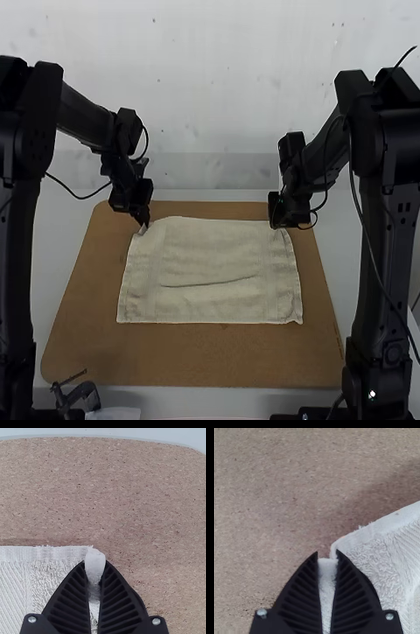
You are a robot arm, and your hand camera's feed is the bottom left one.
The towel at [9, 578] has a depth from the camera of 0.123 m.
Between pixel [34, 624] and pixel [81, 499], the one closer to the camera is pixel [34, 624].
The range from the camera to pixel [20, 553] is 0.125 m.
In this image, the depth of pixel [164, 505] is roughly 0.132 m.
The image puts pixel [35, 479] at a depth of 0.132 m.
